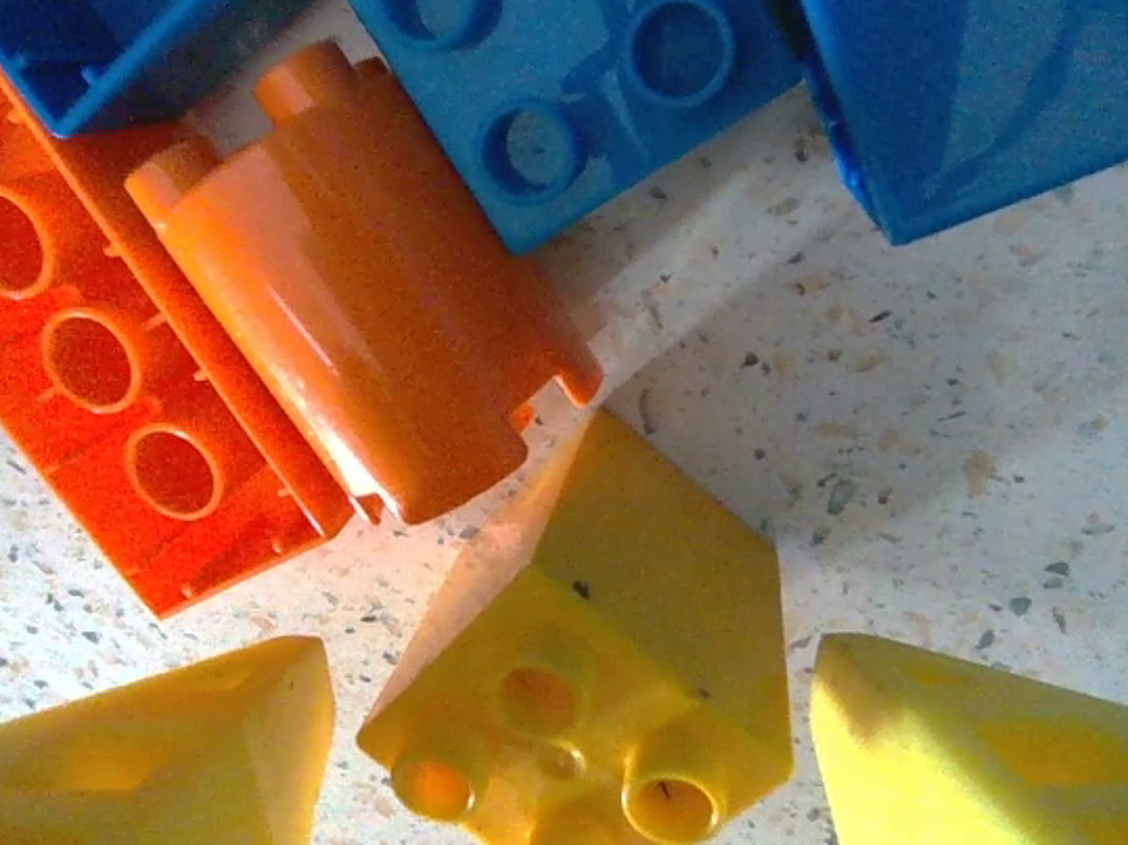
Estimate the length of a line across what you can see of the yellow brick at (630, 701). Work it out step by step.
True size ≈ 3.1 cm
Endpoints: (494, 600), (762, 798)
Size in the image = sqrt((762 - 494)^2 + (798 - 600)^2) = 333 px
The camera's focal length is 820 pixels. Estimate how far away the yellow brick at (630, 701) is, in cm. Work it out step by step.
Depth = focal length * true size / size in the image = 820 * 3.1 / 333 = 7.6 cm
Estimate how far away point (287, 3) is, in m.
0.088
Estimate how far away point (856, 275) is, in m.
0.094
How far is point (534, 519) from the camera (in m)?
0.087
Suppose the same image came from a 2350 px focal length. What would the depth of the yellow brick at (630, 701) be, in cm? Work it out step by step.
Depth = focal length * true size / size in the image = 2350 * 3.1 / 333 = 21.9 cm
